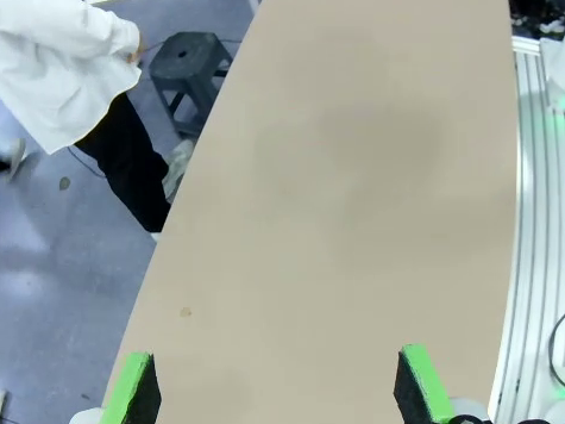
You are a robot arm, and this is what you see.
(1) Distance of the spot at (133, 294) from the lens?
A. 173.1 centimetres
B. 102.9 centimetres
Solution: A. 173.1 centimetres
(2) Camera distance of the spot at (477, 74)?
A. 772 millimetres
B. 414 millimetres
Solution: A. 772 millimetres
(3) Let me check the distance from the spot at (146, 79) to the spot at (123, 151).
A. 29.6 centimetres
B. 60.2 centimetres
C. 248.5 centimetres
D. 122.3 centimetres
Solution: D. 122.3 centimetres
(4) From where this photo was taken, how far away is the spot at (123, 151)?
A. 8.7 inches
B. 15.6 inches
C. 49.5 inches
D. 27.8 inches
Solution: C. 49.5 inches
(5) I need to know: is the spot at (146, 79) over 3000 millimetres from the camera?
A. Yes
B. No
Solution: B. No
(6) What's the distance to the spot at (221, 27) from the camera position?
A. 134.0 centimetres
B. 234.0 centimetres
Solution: B. 234.0 centimetres
